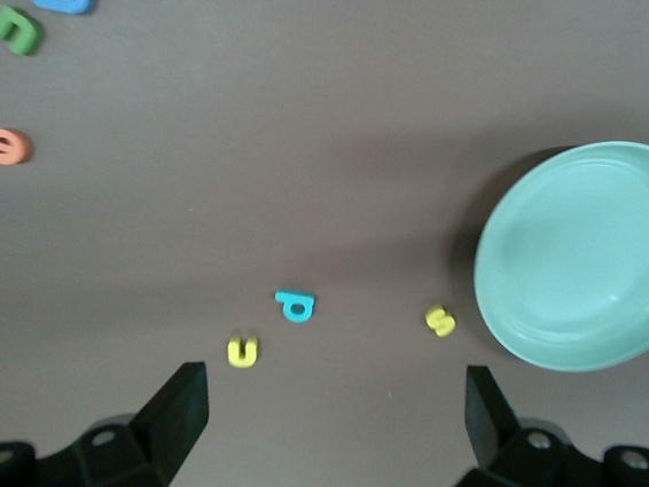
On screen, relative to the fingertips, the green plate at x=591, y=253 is higher.
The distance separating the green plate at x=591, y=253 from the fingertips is 28.0 centimeters.
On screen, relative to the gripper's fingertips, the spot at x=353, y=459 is lower.
